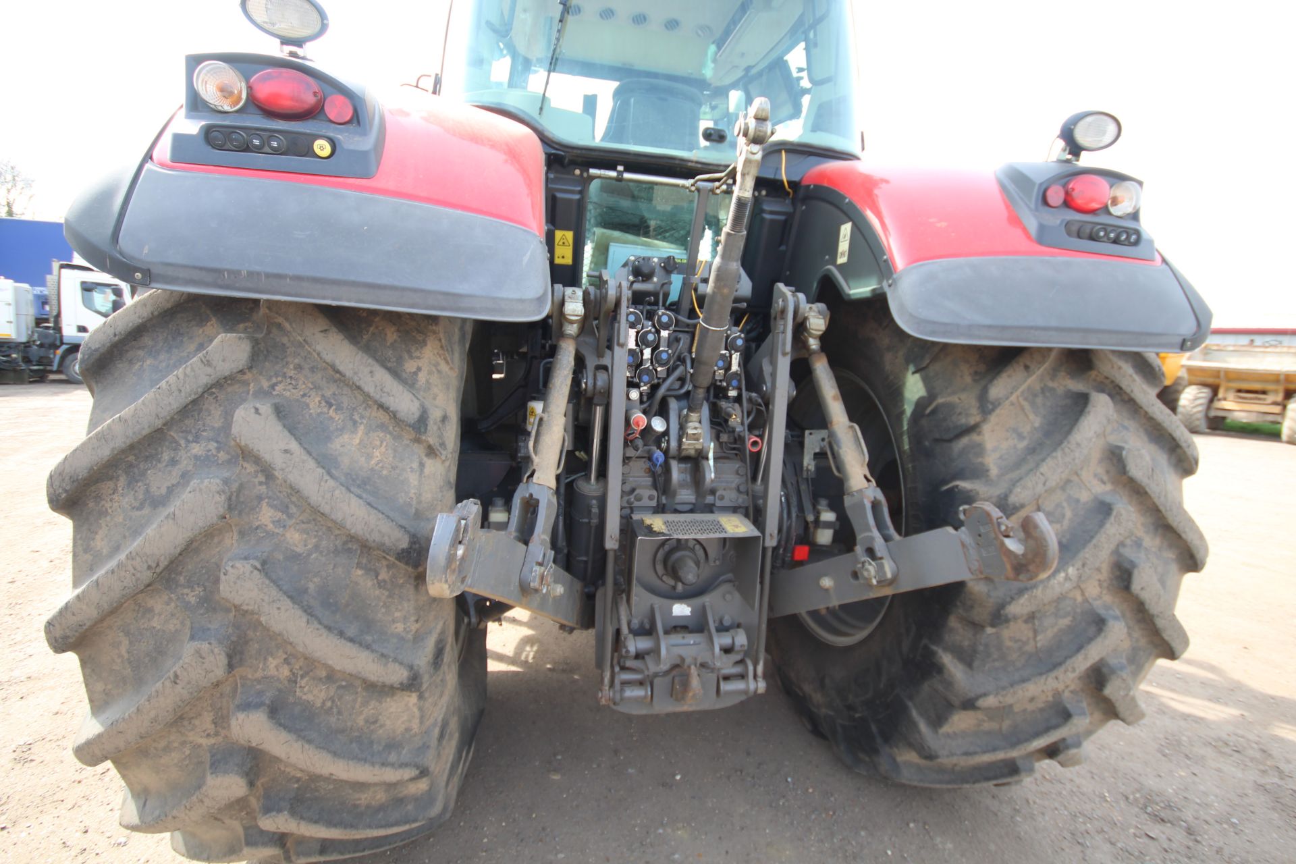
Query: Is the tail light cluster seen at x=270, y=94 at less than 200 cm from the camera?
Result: yes
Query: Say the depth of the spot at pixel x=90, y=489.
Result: That's 130 cm.
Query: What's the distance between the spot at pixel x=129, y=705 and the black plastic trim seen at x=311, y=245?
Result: Estimated: 80 cm.
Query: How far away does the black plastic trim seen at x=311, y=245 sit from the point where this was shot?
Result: About 130 cm from the camera.
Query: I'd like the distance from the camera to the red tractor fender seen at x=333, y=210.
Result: About 134 cm.
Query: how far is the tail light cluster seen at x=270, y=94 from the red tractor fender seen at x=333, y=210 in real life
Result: About 24 cm apart.
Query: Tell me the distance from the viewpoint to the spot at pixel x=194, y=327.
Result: The camera is 137 cm from the spot at pixel x=194, y=327.
